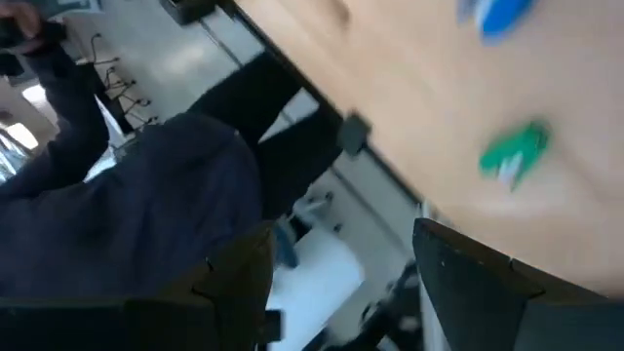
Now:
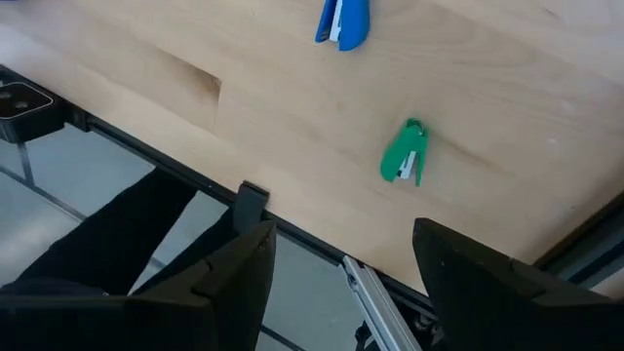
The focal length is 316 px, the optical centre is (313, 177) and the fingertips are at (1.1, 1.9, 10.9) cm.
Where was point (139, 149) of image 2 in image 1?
[263, 38]
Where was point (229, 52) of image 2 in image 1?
out of view
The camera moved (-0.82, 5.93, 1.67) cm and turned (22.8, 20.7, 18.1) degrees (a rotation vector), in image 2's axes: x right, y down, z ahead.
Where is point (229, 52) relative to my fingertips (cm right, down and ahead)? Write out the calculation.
In image 1: out of view, so can't triangulate
Depth ≈ 21.0 cm
Right of the camera = (x − centre x) × depth / focal length = (229 − 313) × 21.0 / 316 = -5.6 cm
Down from the camera = (y − centre y) × depth / focal length = (52 − 177) × 21.0 / 316 = -8.3 cm
Offset = (right, down, depth) − fingertips = (-5.6, -8.3, 21.0) − (1.1, 1.9, 10.9) = (-6.7, -10.2, 10.1) cm
Between the fingers? no
